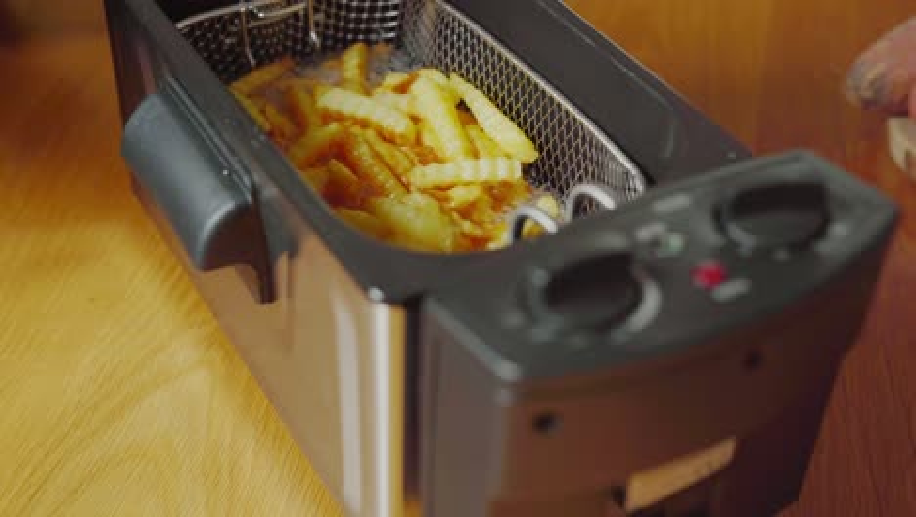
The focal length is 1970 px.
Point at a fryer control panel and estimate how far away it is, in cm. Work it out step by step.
Position in the image: (670, 267)
Edge pixels: (466, 329), (881, 200)
Size in the image = √((881 − 466)² + (329 − 200)²) = 435 px
Actual size ≈ 15.7 cm
Depth = focal length × actual size ÷ size in the image = 1970 × 15.7 ÷ 435 = 71.1 cm
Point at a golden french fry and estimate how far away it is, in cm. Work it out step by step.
Position in the image: (464, 173)
Edge pixels: (408, 177), (519, 169)
Size in the image = √((519 − 408)² + (177 − 169)²) = 111 px
Actual size ≈ 5.1 cm
Depth = focal length × actual size ÷ size in the image = 1970 × 5.1 ÷ 111 = 90.5 cm
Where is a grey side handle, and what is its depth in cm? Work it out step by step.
Position in the image: (194, 190)
Edge pixels: (137, 106), (269, 300)
Size in the image = √((269 − 137)² + (300 − 106)²) = 235 px
Actual size ≈ 9.8 cm
Depth = focal length × actual size ÷ size in the image = 1970 × 9.8 ÷ 235 = 82.2 cm
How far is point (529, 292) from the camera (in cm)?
70.3
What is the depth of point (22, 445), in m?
0.91
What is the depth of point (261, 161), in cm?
79.6
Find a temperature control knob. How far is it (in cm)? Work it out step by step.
Position in the image: (586, 292)
Edge pixels: (529, 302), (639, 282)
Size in the image = √((639 − 529)² + (302 − 282)²) = 112 px
Actual size ≈ 3.9 cm
Depth = focal length × actual size ÷ size in the image = 1970 × 3.9 ÷ 112 = 68.6 cm
